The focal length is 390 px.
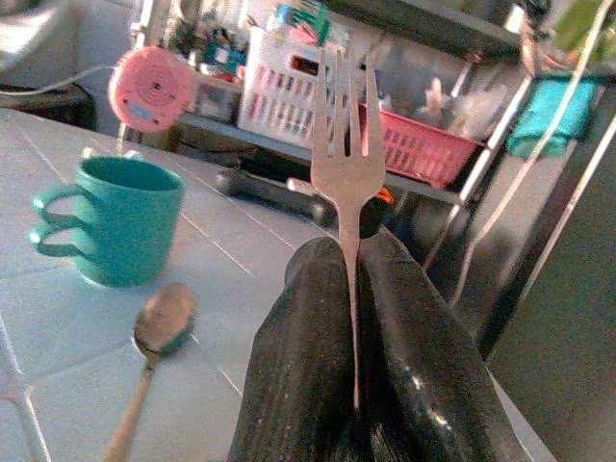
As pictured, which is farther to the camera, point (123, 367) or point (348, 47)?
point (348, 47)

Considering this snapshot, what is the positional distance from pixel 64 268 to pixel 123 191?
103mm

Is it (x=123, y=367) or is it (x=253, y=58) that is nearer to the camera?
(x=123, y=367)

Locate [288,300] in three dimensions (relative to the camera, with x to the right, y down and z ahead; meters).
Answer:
(-0.003, 0.013, 0.068)

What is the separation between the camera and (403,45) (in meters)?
1.083

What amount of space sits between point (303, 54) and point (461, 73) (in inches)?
22.12

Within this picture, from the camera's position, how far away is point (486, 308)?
772 millimetres

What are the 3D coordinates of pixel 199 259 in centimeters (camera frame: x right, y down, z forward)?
(-11.3, 3.5, 40.6)

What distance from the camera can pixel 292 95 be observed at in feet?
2.484

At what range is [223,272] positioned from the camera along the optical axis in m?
0.395

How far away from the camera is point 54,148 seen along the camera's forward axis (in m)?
0.591

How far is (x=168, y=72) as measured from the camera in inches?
27.71

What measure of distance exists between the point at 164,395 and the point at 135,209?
0.130 m

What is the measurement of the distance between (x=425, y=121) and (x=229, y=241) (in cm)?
63.9

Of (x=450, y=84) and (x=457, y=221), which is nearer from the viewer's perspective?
(x=457, y=221)

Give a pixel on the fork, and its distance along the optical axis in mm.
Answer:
[347,174], 115 mm

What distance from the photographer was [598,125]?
0.649 m

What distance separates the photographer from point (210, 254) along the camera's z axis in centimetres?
42.4
